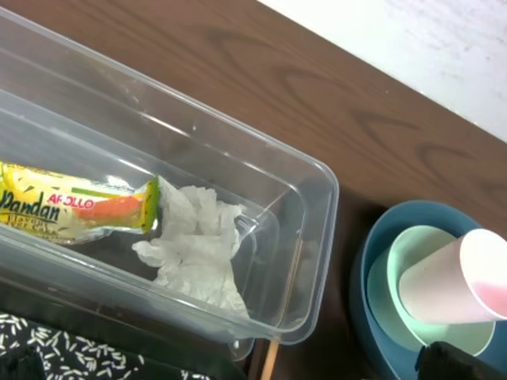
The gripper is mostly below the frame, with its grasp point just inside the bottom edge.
Could you work out how far sideways the hand must move to line up with the cup at pixel [466, 286]? Use a full sentence.
The left/right gap between the gripper fingers and the cup at pixel [466, 286] measures 18.2 cm right.

Hey, is the green bowl at pixel [422, 239] within 20 cm of your fingertips right now? Answer yes or no.
no

Depth reading at the cup at pixel [466, 286]? Use a full sentence.
Looking through the camera, the cup at pixel [466, 286] is about 30.6 cm away.

